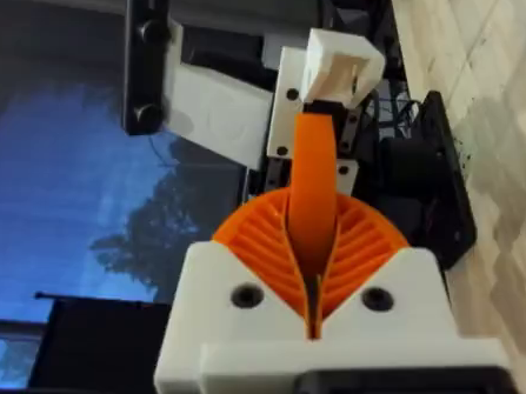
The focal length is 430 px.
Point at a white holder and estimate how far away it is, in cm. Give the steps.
Location: (338, 66)
Edges: (338, 102), (348, 34)
Apparent span = √((348 - 338)² + (102 - 34)²) = 69 px
Physical span ≈ 3.9 cm
Depth = focal length · physical span / apparent span = 430 · 3.9 / 69 = 24.3 cm
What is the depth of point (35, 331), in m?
1.810
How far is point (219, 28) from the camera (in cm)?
279.5
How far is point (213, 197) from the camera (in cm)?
228.0
